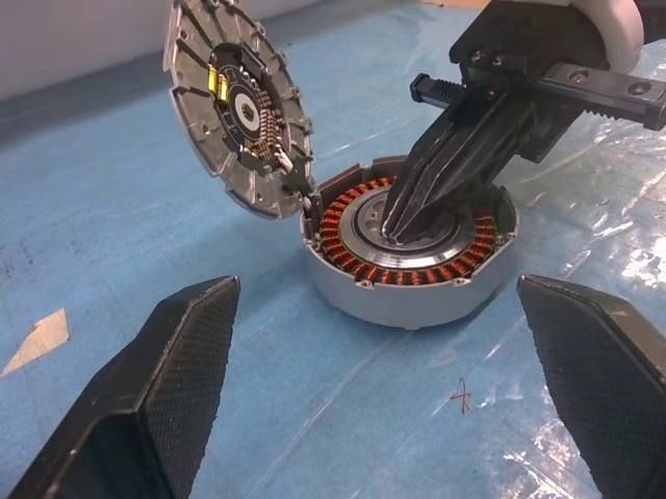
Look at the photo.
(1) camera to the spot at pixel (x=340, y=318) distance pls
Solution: 0.182 m
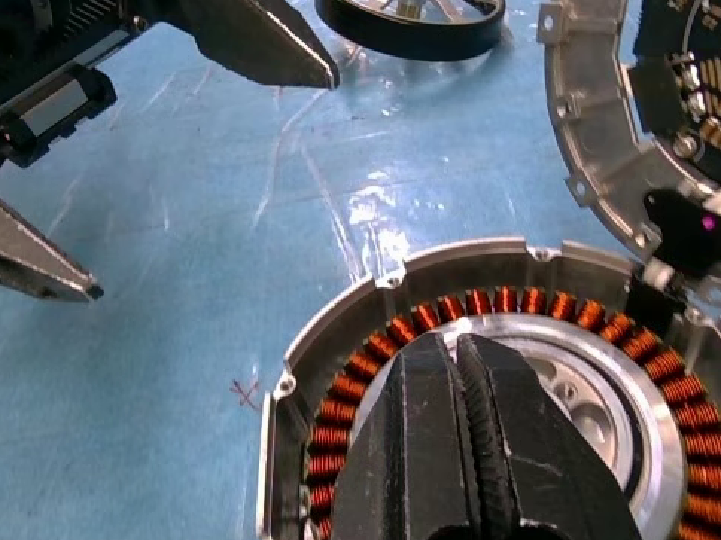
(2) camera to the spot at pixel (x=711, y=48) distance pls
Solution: 0.108 m
